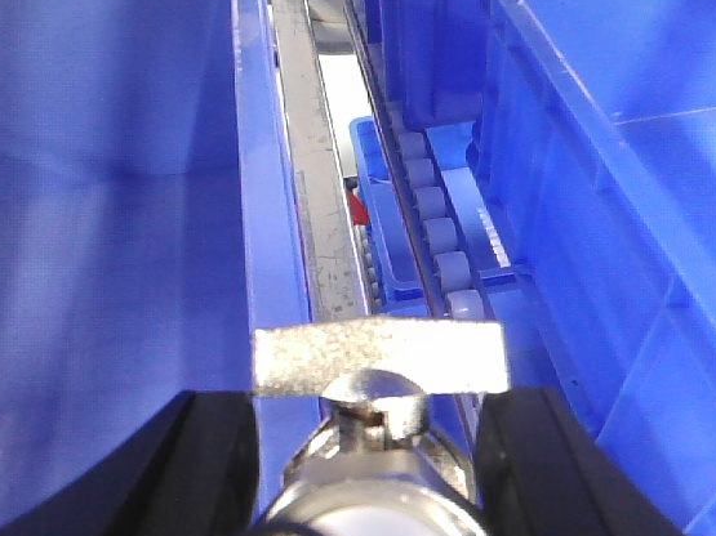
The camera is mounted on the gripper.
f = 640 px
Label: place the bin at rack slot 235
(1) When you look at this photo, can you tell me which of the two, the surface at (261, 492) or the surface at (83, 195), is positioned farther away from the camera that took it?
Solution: Of the surface at (261, 492) and the surface at (83, 195), the one with the larger depth is the surface at (83, 195).
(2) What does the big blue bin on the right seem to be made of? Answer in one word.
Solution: Plastic
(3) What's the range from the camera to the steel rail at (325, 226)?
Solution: The steel rail at (325, 226) appears at a camera distance of 39.6 cm.
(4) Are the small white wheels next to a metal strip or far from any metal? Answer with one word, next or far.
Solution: Next
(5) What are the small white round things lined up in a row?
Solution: Rollers
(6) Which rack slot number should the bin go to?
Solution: The bin should go to rack slot 235.
